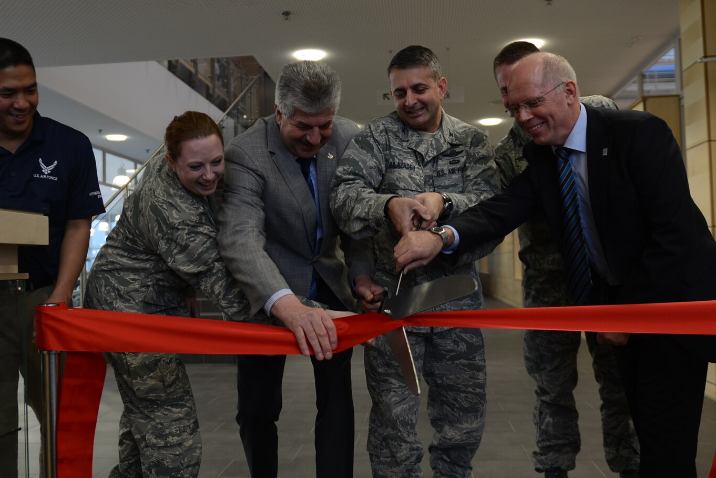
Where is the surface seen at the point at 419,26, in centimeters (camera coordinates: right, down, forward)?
(57, -198, 629)

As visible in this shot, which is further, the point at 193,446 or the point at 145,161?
the point at 145,161

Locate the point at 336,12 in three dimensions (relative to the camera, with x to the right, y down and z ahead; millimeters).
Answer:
(-189, -1989, 5929)

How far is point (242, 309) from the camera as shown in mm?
2160

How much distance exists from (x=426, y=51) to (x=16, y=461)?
184cm

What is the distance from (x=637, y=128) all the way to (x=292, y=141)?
1.08 meters

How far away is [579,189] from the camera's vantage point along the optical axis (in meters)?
2.15

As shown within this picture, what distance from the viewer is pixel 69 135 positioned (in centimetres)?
258

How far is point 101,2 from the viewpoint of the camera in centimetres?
553

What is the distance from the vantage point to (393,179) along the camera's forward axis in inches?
91.1

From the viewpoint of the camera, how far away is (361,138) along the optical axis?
7.78ft

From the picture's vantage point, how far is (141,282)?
2.23 m

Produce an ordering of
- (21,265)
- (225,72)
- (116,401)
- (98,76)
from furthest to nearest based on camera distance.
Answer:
(225,72) > (98,76) > (116,401) > (21,265)

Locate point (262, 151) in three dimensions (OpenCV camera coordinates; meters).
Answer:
(-0.33, -0.30, 2.30)

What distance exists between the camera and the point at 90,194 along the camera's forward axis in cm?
258

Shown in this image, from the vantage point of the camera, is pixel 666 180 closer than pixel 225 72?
Yes

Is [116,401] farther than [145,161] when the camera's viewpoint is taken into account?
No

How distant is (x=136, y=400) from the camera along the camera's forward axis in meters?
2.12

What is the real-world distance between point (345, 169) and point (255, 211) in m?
0.33

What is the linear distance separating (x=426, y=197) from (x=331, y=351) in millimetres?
625

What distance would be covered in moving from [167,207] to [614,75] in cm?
748

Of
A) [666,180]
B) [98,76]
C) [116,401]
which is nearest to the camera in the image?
[666,180]

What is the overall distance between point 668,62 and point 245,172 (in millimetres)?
6775
